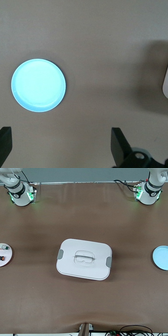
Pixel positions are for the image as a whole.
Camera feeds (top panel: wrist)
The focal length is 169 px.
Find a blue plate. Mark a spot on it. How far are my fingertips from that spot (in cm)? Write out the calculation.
Where the fingertips would meet: at (61, 137), depth ≈ 16.4 cm
Blue plate: at (39, 84), depth ≈ 58.7 cm
Forward = object depth − fingertip depth = 58.7 − 16.4 = 42.3 cm
Right of the fingertips ≈ -10.3 cm
Down from the fingertips ≈ -2.2 cm
Straight-line distance = √(forward² + right² + down²) = √(42.3² + (-10.3)² + (-2.2)²) = 43.6 cm
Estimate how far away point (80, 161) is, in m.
0.634
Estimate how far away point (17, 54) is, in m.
0.577
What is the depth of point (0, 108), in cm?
60.5
